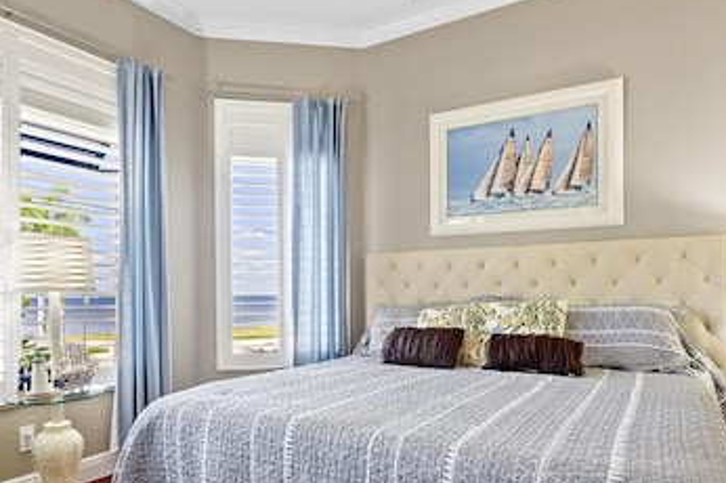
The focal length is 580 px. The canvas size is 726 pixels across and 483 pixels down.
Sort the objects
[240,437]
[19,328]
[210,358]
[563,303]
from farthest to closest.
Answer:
[210,358] > [563,303] > [19,328] > [240,437]

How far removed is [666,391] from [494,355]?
0.80 m

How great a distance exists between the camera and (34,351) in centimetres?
263

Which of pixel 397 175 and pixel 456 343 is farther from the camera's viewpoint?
pixel 397 175

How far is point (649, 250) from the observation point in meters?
3.34

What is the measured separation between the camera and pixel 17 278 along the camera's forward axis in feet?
7.99

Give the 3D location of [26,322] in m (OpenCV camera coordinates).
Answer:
(-1.74, 0.42, 2.76)

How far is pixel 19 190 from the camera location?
2798 millimetres

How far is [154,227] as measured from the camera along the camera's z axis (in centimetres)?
343

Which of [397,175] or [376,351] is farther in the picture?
[397,175]

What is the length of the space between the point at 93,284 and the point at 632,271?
287 cm

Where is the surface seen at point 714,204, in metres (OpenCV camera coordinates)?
(1.83, -0.17, 3.32)

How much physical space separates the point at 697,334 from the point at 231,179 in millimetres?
2933

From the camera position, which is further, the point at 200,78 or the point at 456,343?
the point at 200,78

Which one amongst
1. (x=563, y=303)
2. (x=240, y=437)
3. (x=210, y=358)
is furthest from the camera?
(x=210, y=358)

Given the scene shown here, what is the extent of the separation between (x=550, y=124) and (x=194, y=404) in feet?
9.10

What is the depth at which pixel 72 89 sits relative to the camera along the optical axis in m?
3.14

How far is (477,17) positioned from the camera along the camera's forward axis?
402 cm

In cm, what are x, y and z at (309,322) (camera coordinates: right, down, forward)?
(-39, 57, 397)

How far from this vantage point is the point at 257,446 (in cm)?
175

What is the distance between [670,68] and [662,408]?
7.25 ft

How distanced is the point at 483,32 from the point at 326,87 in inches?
44.2

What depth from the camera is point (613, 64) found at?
142 inches
